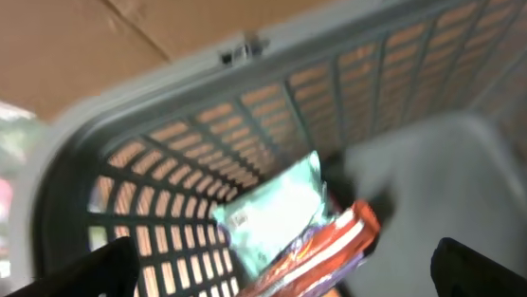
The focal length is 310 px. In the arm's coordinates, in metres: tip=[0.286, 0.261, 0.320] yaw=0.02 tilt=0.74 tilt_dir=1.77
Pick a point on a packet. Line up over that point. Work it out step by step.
Packet: at (302, 274)
Going straight down, the gripper lands at: (322, 238)
Error right in the picture ≈ -0.017 m
Error up in the picture ≈ -0.034 m
Picture right, in the arm's axes = (cos(yaw), sin(yaw)) = (cos(0.02), sin(0.02)) = (1.000, 0.020)
Picture up, in the arm's axes = (-sin(yaw), cos(yaw)) = (-0.020, 1.000)
Move = error right · picture right + error up · picture up = -0.017 · (1.000, 0.020) + (-0.034) · (-0.020, 1.000) = (-0.016, -0.034) m
Goal = tip + move = (0.286, 0.261) + (-0.016, -0.034) = (0.270, 0.227) m
Length of the move = √((-0.016)² + (-0.034)²) = 0.038 m
Lined up to begin with (within 0.02 m)? 0.038 ≥ 0.02, so no
